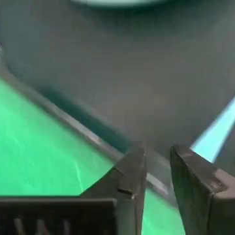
Q: Of the spot at pixel (86, 40) and the spot at pixel (94, 185), which sits deeper in the scene?
A: spot at pixel (86, 40)
Q: How far from the camera would you say the spot at pixel (202, 46) is? In centimeters, please. Leave out the unit.
A: 17.4
Q: Give an estimate of the distance between the spot at pixel (171, 50) and the spot at pixel (190, 111). In centimeters, please. Leave out the unit.
A: 5.7
Q: From where this photo was taken, how far away is the spot at pixel (86, 40)? In centimeters, please. Leave out the unit.
A: 21.7
Q: As seen in the photo, which lies farther from the camera: the spot at pixel (171, 50) or the spot at pixel (2, 57)?
A: spot at pixel (2, 57)
Q: How far is it from the spot at pixel (94, 185) over to the spot at pixel (2, 57)? In centimeters, please. Leave out the unit.
A: 23.7
